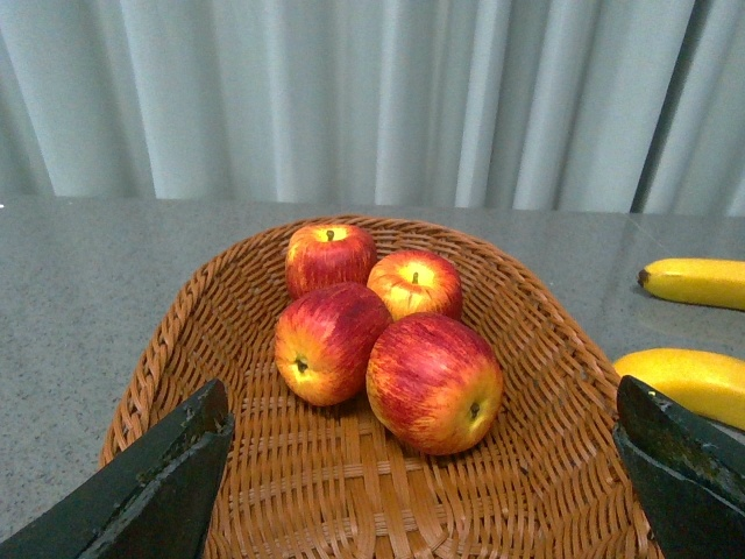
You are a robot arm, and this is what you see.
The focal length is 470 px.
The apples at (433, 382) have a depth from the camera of 22.3 centimetres.
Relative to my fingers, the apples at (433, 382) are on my right.
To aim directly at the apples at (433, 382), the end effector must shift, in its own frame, down.
